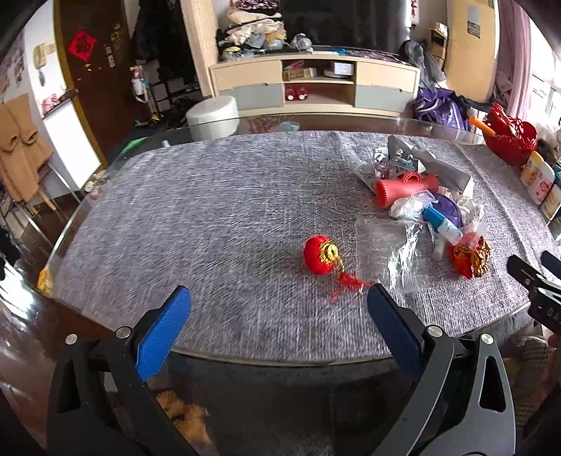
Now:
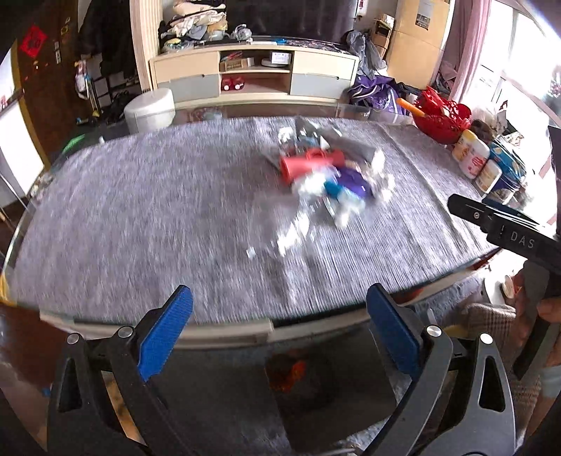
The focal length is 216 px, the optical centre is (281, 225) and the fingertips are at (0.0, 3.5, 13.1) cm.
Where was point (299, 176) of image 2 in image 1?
[398, 201]
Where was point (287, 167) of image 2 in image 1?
[385, 190]
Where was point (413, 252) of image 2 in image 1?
[495, 286]
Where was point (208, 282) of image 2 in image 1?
[301, 314]
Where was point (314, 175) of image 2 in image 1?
[414, 201]
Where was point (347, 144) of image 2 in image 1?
[442, 169]
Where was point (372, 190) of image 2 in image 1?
[463, 219]
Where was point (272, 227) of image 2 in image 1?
[372, 257]
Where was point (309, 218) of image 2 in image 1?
[408, 248]
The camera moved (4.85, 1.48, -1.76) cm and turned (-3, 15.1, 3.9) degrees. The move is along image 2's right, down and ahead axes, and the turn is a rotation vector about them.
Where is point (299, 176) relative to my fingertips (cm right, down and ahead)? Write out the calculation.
Match in image 1: (398, 201)
Lens distortion: too large to triangulate
Depth ~ 27.0 cm
Right of the camera ~ 2.4 cm
Down from the camera ~ -6.3 cm
From the fingertips = (right, down, depth) - fingertips = (2.4, -6.3, 27.0) - (0.0, 3.5, 13.1) = (2.4, -9.8, 13.9) cm
If I closed now, would that point be between the fingertips? no
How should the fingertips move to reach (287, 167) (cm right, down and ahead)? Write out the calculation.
Match in image 1: (385, 190)
Lens distortion: too large to triangulate
Depth ~ 27.4 cm
Right of the camera = (x - centre x) * depth / focal length = (287 - 281) * 27.4 / 216 = 0.8 cm
Down from the camera = (y - centre y) * depth / focal length = (167 - 225) * 27.4 / 216 = -7.4 cm
From the fingertips = (right, down, depth) - fingertips = (0.8, -7.4, 27.4) - (0.0, 3.5, 13.1) = (0.8, -10.9, 14.3) cm
If I closed now, would that point be between the fingertips? no
